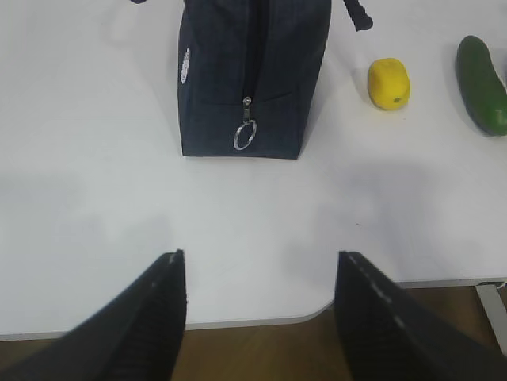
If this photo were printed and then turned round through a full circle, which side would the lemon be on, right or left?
right
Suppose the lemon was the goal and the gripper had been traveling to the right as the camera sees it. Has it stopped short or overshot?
stopped short
